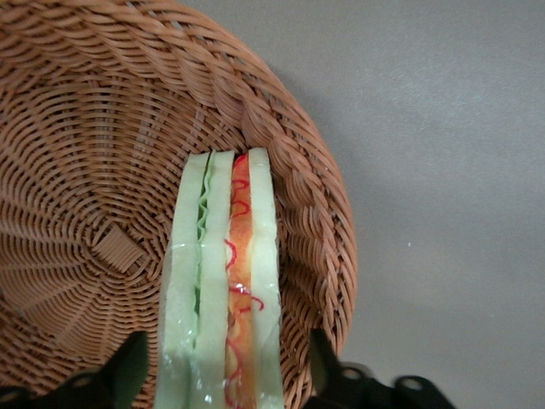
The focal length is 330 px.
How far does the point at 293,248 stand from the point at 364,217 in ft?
0.177

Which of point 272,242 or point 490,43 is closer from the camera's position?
point 272,242

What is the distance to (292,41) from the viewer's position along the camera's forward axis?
0.188 metres

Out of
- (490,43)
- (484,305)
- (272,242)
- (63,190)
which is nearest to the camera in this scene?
(272,242)

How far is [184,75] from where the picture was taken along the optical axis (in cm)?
16.8

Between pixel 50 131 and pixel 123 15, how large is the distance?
9.3 centimetres

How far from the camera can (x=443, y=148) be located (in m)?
0.200

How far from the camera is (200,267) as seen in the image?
5.87 inches

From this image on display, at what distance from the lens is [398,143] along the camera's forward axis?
20.1 cm

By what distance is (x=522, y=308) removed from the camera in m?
0.228

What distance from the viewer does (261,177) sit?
0.169 m

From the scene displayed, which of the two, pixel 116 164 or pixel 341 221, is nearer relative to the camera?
pixel 341 221

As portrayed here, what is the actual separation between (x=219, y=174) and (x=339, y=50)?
99 millimetres

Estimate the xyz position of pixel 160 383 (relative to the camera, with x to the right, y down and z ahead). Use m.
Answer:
(-0.044, 0.068, 0.128)

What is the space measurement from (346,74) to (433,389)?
0.161m

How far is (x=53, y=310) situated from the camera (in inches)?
9.29

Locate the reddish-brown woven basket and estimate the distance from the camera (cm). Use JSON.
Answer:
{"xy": [86, 170], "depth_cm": 20.0}

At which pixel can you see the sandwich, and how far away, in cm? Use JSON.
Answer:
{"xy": [221, 281], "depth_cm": 14.5}

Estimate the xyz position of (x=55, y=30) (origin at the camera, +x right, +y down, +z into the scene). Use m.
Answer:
(-0.107, -0.088, 0.161)
